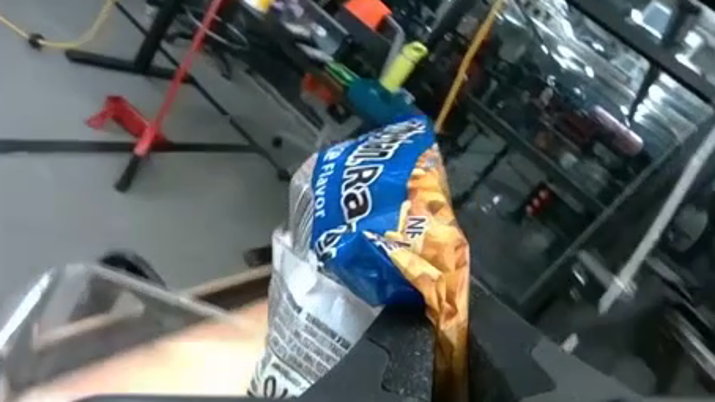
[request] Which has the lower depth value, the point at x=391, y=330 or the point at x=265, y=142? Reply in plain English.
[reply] The point at x=391, y=330 is nearer.
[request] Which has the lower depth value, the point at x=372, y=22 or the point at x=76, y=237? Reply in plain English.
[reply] The point at x=76, y=237 is nearer.
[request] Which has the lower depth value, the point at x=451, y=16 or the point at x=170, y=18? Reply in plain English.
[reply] The point at x=170, y=18 is nearer.
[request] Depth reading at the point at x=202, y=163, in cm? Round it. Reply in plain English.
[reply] I'd say 238cm.
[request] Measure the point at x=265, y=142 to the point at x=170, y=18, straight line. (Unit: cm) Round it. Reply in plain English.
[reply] About 78cm.
